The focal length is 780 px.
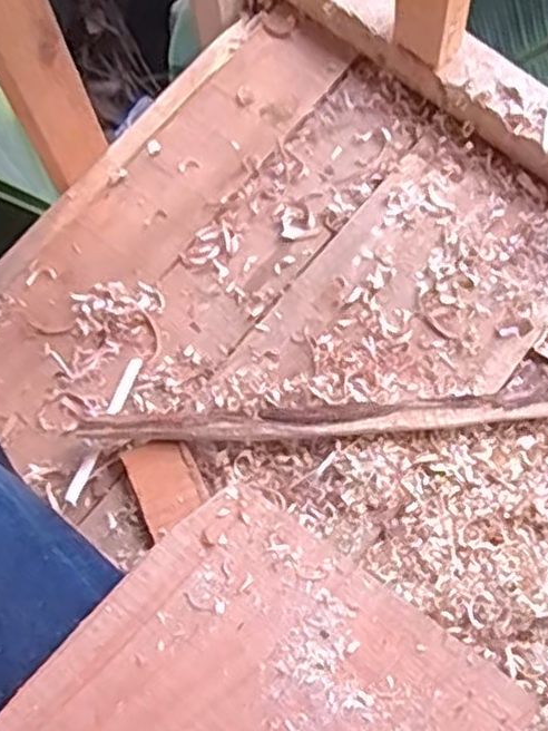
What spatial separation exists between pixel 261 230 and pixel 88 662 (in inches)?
15.33

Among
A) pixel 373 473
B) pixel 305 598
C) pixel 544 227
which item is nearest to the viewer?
pixel 305 598

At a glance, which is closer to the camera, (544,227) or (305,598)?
(305,598)

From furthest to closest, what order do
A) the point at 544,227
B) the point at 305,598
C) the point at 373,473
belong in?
the point at 544,227
the point at 373,473
the point at 305,598

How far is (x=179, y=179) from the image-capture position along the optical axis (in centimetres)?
67.6

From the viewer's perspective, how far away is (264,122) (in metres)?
0.688

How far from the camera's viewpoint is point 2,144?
1147 millimetres

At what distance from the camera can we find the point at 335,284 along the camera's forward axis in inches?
24.74

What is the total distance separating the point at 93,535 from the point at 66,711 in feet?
0.753

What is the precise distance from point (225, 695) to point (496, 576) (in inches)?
9.75

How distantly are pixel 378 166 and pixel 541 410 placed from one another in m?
0.243

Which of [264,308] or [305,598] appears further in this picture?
[264,308]

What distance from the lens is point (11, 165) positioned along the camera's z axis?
1.113 meters

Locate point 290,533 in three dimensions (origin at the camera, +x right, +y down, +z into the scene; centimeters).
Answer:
(0.9, 8.7, 39.2)

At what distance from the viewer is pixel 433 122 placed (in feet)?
2.192

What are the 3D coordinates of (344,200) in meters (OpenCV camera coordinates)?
(0.060, -0.127, 0.657)

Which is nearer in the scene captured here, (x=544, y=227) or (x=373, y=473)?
(x=373, y=473)

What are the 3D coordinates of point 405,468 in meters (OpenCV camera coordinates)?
(0.097, 0.077, 0.557)

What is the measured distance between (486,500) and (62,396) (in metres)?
0.329

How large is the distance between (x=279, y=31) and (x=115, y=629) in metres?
0.532

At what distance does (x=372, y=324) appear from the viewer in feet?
2.006

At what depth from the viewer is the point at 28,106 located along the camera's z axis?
60.8 centimetres

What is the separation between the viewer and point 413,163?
25.95 inches
